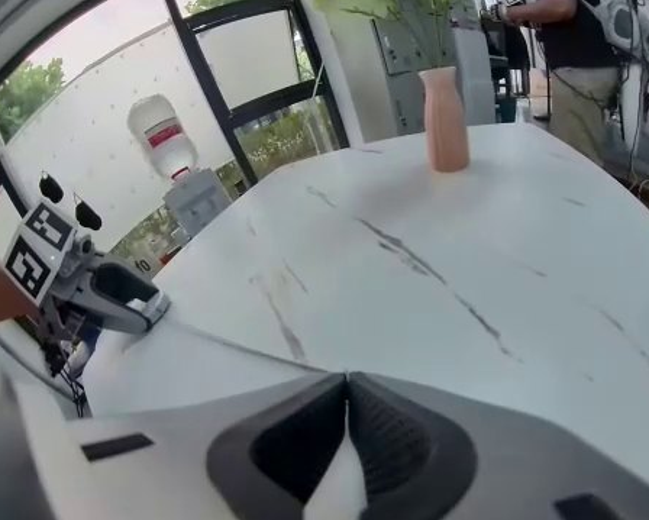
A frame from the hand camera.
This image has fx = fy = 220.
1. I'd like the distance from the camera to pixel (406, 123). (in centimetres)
133.9 centimetres
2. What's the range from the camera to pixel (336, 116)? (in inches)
70.5 inches
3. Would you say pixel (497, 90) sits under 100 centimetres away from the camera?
no
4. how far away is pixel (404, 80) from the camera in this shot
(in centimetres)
118.0 centimetres
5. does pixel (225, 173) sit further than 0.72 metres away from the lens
yes
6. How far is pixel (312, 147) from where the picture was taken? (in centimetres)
194.4 centimetres
